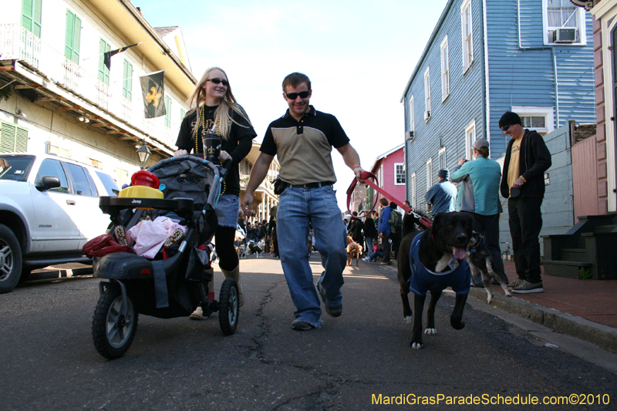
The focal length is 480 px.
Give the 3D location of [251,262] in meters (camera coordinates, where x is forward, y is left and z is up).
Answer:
(14.45, 1.74, -1.73)

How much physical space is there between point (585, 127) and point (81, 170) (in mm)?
10073

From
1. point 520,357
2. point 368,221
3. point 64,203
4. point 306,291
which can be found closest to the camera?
point 520,357

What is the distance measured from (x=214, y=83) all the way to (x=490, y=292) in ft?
12.7

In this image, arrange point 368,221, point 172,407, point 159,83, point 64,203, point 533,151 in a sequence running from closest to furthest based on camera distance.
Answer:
point 172,407
point 533,151
point 64,203
point 368,221
point 159,83

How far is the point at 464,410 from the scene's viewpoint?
7.43 feet

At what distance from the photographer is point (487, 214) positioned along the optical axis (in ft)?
20.3

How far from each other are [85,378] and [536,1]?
16.7m

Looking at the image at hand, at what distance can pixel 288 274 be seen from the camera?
3.97 meters

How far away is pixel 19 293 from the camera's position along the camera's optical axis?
5.87 m

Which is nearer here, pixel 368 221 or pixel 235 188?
pixel 235 188

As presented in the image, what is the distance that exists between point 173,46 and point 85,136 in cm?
1211

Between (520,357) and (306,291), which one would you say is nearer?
(520,357)

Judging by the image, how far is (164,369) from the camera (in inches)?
107

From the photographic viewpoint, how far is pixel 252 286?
705 cm

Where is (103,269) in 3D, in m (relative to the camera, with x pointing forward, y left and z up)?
(2.75, 1.18, -0.37)

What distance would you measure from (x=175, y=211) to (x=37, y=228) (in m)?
4.33

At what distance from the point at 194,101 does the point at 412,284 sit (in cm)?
260

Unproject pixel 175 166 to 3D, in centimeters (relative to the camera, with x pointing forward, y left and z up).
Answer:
(381, 106, 31)

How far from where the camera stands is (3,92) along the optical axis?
12.9 meters

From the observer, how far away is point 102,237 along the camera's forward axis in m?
3.00

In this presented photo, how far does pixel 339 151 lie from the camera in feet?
14.1
